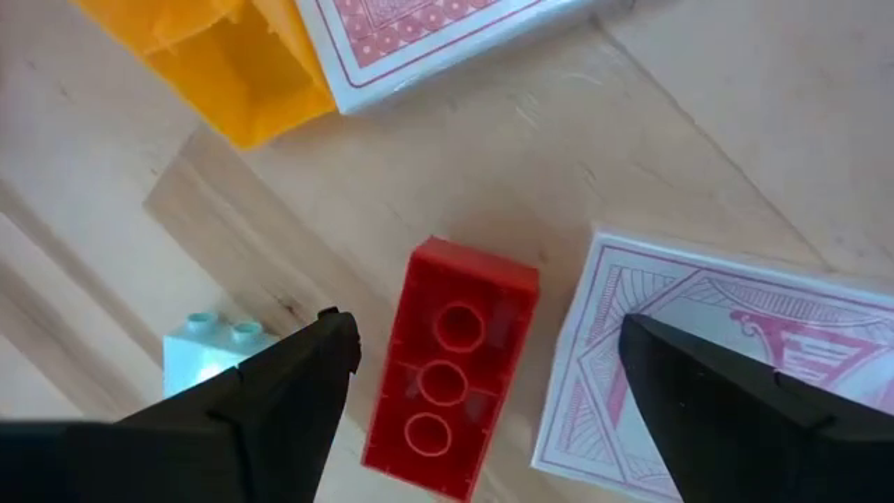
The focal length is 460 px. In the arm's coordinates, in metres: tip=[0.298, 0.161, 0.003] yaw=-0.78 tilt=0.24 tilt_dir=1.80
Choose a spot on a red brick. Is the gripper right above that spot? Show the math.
Red brick: at (450, 370)
Spot straight below the gripper: (491, 329)
Gap right in the image ≈ -0.010 m
Gap up in the image ≈ -0.013 m
Image right, in the arm's axes = (cos(yaw), sin(yaw)) = (cos(-0.78), sin(-0.78)) = (0.711, -0.703)
Image up, in the arm's axes = (-sin(yaw), cos(yaw)) = (0.703, 0.711)
Move = gap right * image right + gap up * image up = -0.010 * (0.711, -0.703) + (-0.013) * (0.703, 0.711) = (-0.016, -0.002) m
Target = tip + move = (0.298, 0.161) + (-0.016, -0.002) = (0.282, 0.159) m
Length of the move = sqrt((-0.016)^2 + (-0.002)^2) = 0.016 m
Lined up (within 0.02 m)? 0.016 < 0.02, so yes
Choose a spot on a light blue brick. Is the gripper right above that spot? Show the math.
Light blue brick: at (210, 355)
Spot straight below the gripper: (491, 329)
Gap right in the image ≈ -0.084 m
Gap up in the image ≈ -0.018 m
Image right, in the arm's axes = (cos(yaw), sin(yaw)) = (cos(-0.78), sin(-0.78)) = (0.711, -0.703)
Image up, in the arm's axes = (-sin(yaw), cos(yaw)) = (0.703, 0.711)
Move = gap right * image right + gap up * image up = -0.084 * (0.711, -0.703) + (-0.018) * (0.703, 0.711) = (-0.072, 0.046) m
Target = tip + move = (0.298, 0.161) + (-0.072, 0.046) = (0.226, 0.207) m
Length of the move = sqrt((-0.072)^2 + 0.046^2) = 0.085 m
Lined up (within 0.02 m)? 0.085 >= 0.02, so no
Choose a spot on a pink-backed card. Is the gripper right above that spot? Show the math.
Pink-backed card: at (775, 329)
Spot straight below the gripper: (491, 329)
Gap right in the image ≈ 0.071 m
Gap up in the image ≈ -0.002 m
Image right, in the arm's axes = (cos(yaw), sin(yaw)) = (cos(-0.78), sin(-0.78)) = (0.711, -0.703)
Image up, in the arm's axes = (-sin(yaw), cos(yaw)) = (0.703, 0.711)
Move = gap right * image right + gap up * image up = 0.071 * (0.711, -0.703) + (-0.002) * (0.703, 0.711) = (0.049, -0.051) m
Target = tip + move = (0.298, 0.161) + (0.049, -0.051) = (0.347, 0.110) m
Length of the move = sqrt(0.049^2 + (-0.051)^2) = 0.071 m
Lined up (within 0.02 m)? 0.071 >= 0.02, so no
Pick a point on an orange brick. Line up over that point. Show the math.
Orange brick: at (239, 56)
Spot straight below the gripper: (491, 329)
Gap right in the image ≈ -0.068 m
Gap up in the image ≈ 0.065 m
Image right, in the arm's axes = (cos(yaw), sin(yaw)) = (cos(-0.78), sin(-0.78)) = (0.711, -0.703)
Image up, in the arm's axes = (-sin(yaw), cos(yaw)) = (0.703, 0.711)
Move = gap right * image right + gap up * image up = -0.068 * (0.711, -0.703) + 0.065 * (0.703, 0.711) = (-0.003, 0.094) m
Target = tip + move = (0.298, 0.161) + (-0.003, 0.094) = (0.295, 0.255) m
Length of the move = sqrt((-0.003)^2 + 0.094^2) = 0.094 m
Already lined up (within 0.02 m)? 0.094 >= 0.02, so no
